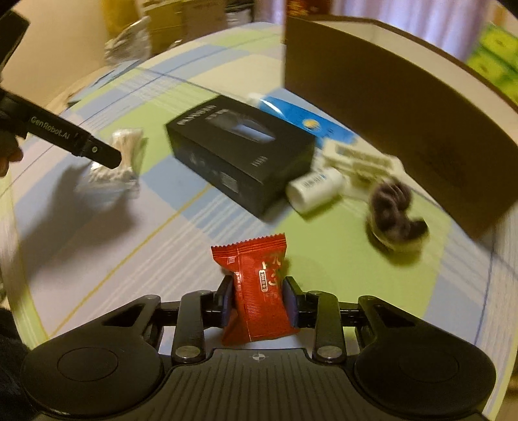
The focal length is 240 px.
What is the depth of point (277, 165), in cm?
17.8
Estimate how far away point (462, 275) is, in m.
0.17
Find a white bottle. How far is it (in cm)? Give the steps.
Pixel: (316, 189)
Edge pixels: (308, 173), (324, 204)
Size in pixels = sqrt((324 - 308)^2 + (204 - 173)^2) = 35 px
Actual size: about 3.0 cm
Depth = focal length * actual size / size in pixels = 240 * 3.0 / 35 = 20.6 cm
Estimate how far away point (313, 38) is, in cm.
22.3
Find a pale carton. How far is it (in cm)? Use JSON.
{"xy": [359, 162], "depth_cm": 20.6}
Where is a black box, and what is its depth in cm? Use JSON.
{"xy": [240, 149], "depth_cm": 18.7}
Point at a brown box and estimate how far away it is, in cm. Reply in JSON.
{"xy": [388, 107], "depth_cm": 20.7}
